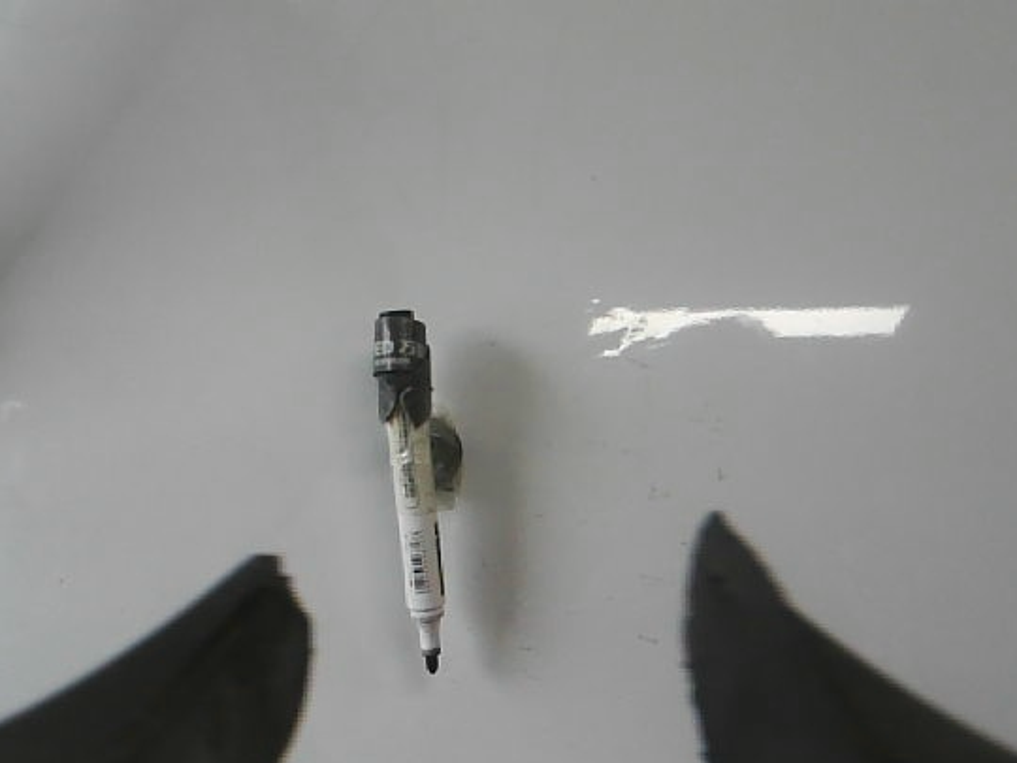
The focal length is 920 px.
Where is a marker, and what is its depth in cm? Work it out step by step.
Pixel: (398, 353)
Endpoints: (398, 311), (417, 627)
Size in pixels = sqrt((417 - 398)^2 + (627 - 311)^2) = 317 px
Real size: about 11.6 cm
Depth = focal length * real size / size in pixels = 920 * 11.6 / 317 = 33.7 cm
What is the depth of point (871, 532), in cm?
35.4
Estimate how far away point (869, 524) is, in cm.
35.4
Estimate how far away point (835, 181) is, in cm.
35.2
